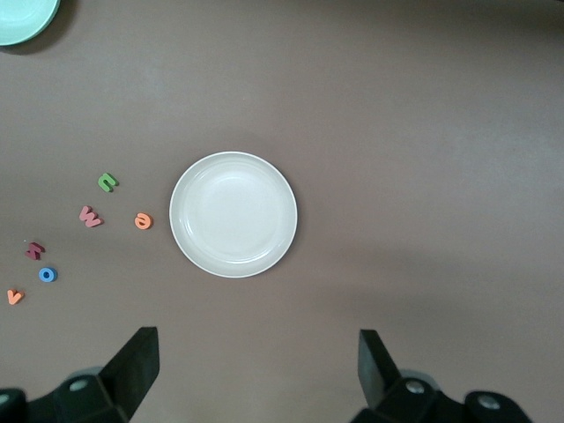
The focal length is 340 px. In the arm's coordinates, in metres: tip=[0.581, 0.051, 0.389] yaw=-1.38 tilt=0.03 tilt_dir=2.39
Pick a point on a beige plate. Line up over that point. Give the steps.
Beige plate: at (234, 214)
Spot straight below the gripper: (280, 218)
Gap right in the image ≈ -0.074 m
Gap up in the image ≈ 0.007 m
Image right, in the arm's axes = (cos(yaw), sin(yaw)) = (cos(-1.38), sin(-1.38)) = (0.190, -0.982)
Image up, in the arm's axes = (-sin(yaw), cos(yaw)) = (0.982, 0.190)
Move = gap right × image right + gap up × image up = -0.074 × (0.190, -0.982) + 0.007 × (0.982, 0.190) = (-0.007, 0.074) m
New position = tip + move = (0.581, 0.051) + (-0.007, 0.074) = (0.574, 0.125) m
Length of the move = √((-0.007)² + 0.074²) = 0.074 m
Lined up before moving (within 0.02 m)? 0.074 ≥ 0.02, so no
